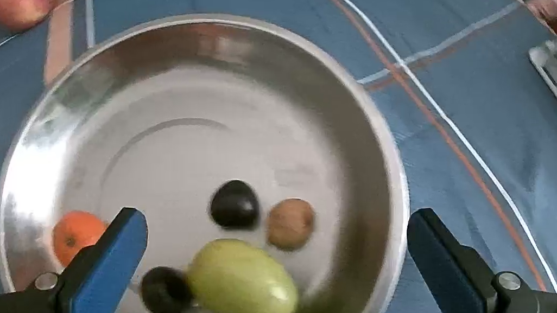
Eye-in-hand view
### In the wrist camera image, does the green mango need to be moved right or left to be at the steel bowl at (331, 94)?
right

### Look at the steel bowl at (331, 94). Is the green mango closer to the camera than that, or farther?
closer

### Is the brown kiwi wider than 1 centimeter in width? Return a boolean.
true

